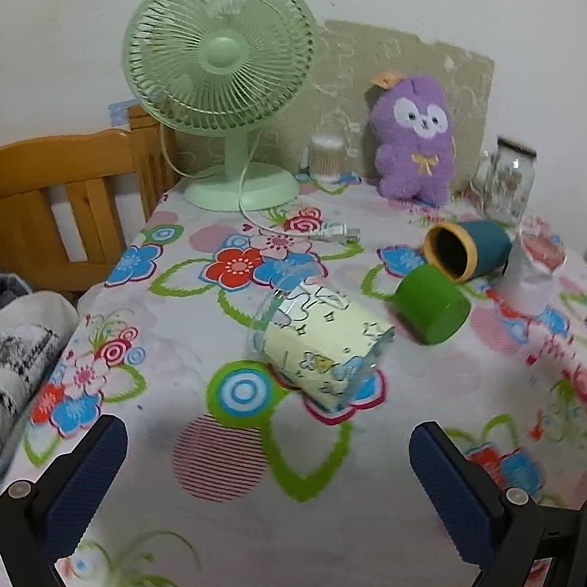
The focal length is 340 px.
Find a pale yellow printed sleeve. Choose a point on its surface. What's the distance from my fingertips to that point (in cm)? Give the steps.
Where the fingertips would meet: pixel (265, 409), depth ≈ 13.1 cm
Pale yellow printed sleeve: pixel (321, 345), depth ≈ 19.1 cm
Forward = object depth - fingertip depth = 19.1 - 13.1 = 6.0 cm
Right of the fingertips ≈ 3.2 cm
Down from the fingertips ≈ -2.1 cm
Total distance = √(forward² + right² + down²) = √(6.0² + 3.2² + (-2.1)²) = 7.1 cm
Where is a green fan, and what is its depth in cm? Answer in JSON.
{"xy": [227, 85], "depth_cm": 30.0}
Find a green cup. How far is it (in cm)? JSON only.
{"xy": [431, 306], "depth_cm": 24.0}
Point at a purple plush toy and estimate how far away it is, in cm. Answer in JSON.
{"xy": [415, 140], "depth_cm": 42.7}
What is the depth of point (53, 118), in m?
0.48
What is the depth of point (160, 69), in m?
0.28
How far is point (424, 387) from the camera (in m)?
0.23
